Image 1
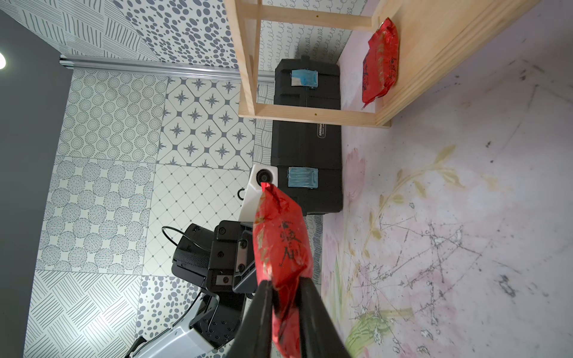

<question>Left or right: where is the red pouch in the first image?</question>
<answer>right</answer>
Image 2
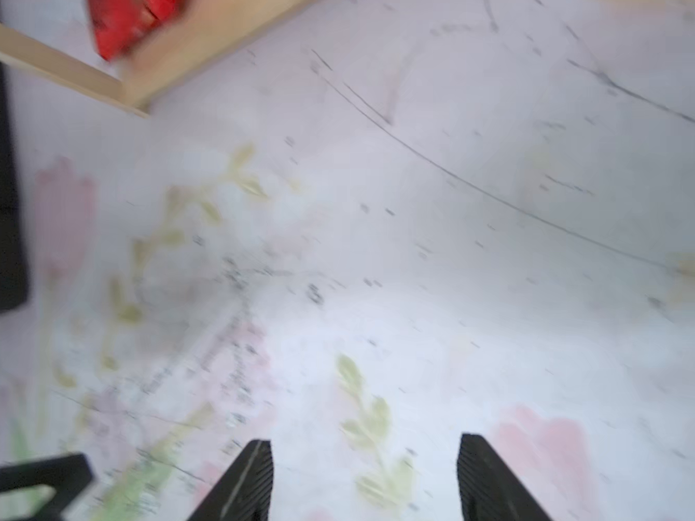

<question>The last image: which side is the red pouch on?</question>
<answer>left</answer>
